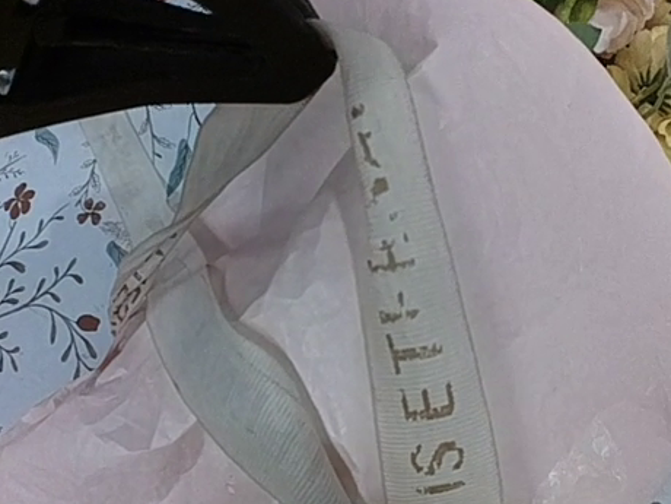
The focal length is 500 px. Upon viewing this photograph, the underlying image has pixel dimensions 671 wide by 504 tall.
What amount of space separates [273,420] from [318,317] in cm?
2.2

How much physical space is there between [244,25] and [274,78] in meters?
0.016

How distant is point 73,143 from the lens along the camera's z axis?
23.1 centimetres

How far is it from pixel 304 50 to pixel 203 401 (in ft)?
0.250

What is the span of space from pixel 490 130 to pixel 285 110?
1.95 inches

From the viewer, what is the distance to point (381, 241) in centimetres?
9.0

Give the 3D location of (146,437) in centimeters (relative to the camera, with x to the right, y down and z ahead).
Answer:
(-4.6, 4.4, 10.8)

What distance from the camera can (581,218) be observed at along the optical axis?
0.117 m

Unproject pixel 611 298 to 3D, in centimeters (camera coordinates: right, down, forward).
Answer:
(7.2, 1.1, 11.5)

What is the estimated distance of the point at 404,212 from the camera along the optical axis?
0.089 m

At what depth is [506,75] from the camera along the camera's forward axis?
0.386 feet

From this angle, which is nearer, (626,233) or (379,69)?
(379,69)

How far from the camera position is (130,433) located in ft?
0.357

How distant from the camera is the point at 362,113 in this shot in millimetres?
89

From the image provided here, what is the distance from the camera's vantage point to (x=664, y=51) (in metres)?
0.163

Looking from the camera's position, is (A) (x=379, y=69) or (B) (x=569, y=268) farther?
(B) (x=569, y=268)

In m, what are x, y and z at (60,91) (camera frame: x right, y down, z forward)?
(-0.050, -0.030, 0.079)

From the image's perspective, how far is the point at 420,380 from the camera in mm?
89

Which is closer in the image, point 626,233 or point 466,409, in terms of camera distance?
point 466,409

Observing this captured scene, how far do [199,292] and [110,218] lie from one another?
124 mm
